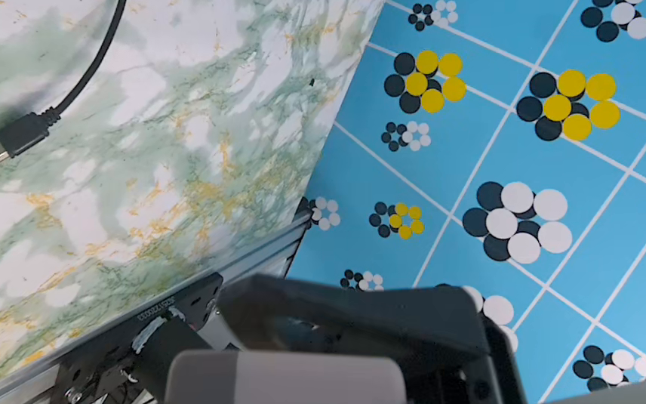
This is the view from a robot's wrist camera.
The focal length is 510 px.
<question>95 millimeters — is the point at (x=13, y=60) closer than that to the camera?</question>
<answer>No.</answer>
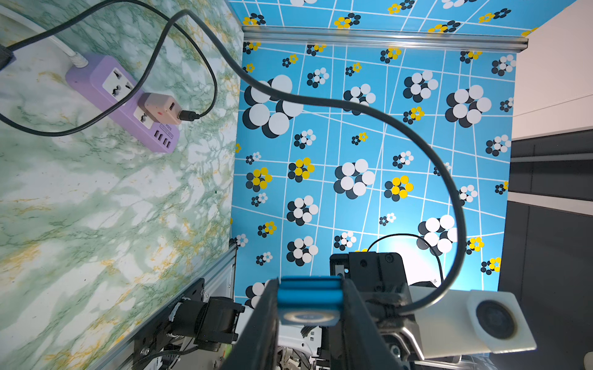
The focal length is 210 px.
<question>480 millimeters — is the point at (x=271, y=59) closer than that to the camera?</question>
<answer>No.</answer>
